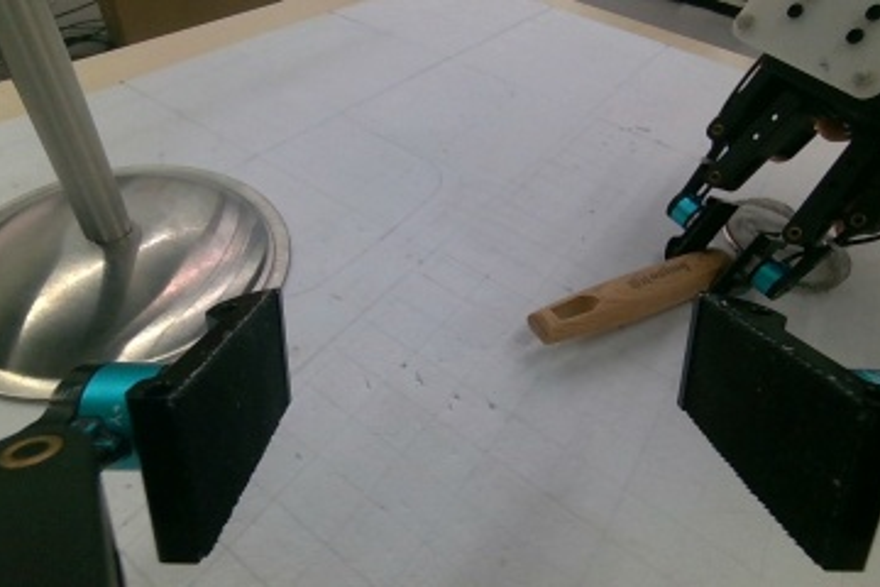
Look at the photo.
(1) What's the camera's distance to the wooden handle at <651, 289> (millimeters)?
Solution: 241 millimeters.
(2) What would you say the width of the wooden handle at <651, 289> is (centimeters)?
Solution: 2.0 centimeters.
